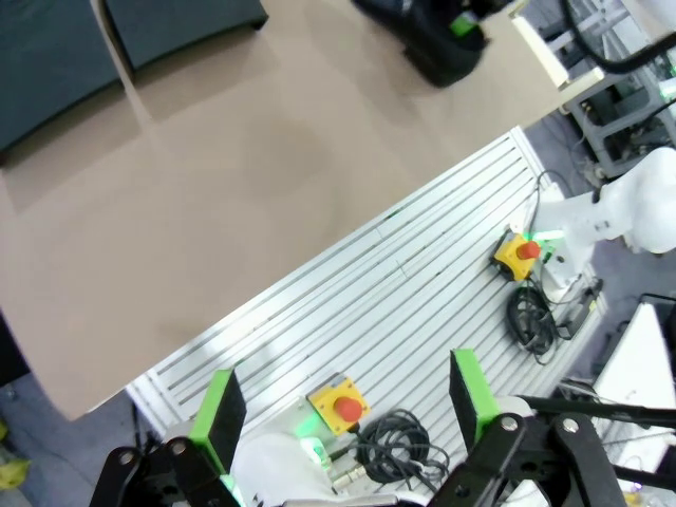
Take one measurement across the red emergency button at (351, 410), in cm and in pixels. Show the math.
Actual size ≈ 4.5 cm
Opposite edges: (335, 402), (361, 415)
Apparent size = √((361 - 335)² + (415 - 402)²) = 29 px
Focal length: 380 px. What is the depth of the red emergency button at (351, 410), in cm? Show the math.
Depth = focal length × actual size / apparent size = 380 × 4.5 / 29 = 59.0 cm
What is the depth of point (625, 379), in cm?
80.6
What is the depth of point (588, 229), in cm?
71.3
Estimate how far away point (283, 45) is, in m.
0.56
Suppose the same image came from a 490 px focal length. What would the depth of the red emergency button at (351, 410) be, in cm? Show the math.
Depth = focal length × actual size / apparent size = 490 × 4.5 / 29 = 76.0 cm
